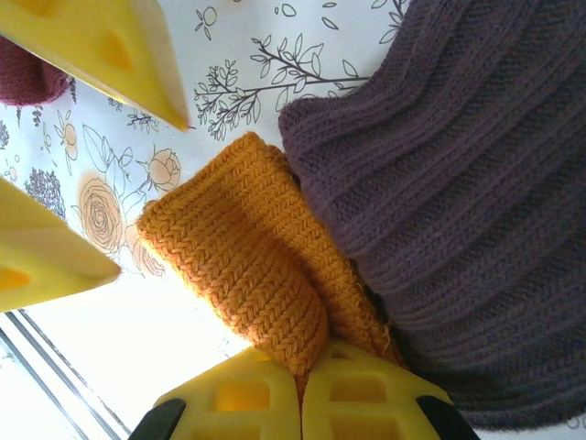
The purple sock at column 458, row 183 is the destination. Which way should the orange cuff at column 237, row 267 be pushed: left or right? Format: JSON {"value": "right"}
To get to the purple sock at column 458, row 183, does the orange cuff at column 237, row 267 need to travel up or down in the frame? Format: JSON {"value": "up"}
